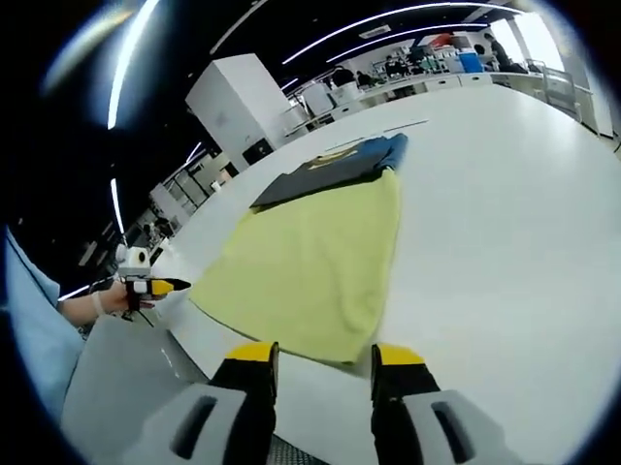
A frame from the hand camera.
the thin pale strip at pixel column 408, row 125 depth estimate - 38.7 centimetres.
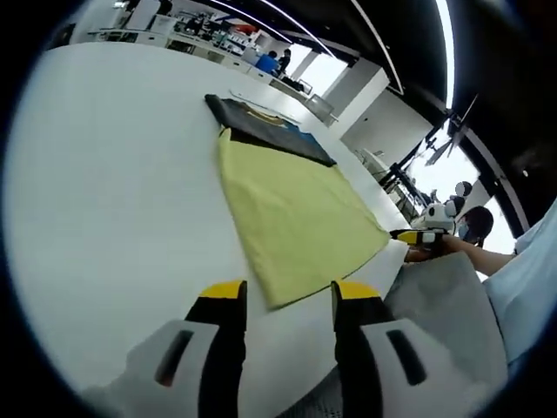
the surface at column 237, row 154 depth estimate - 24.1 centimetres.
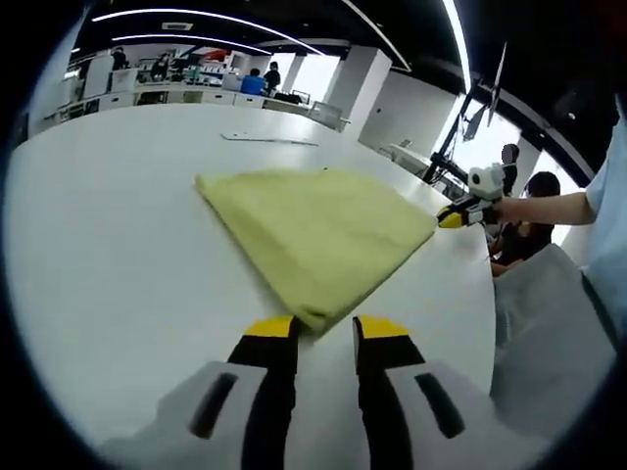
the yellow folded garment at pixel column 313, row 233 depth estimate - 21.4 centimetres.
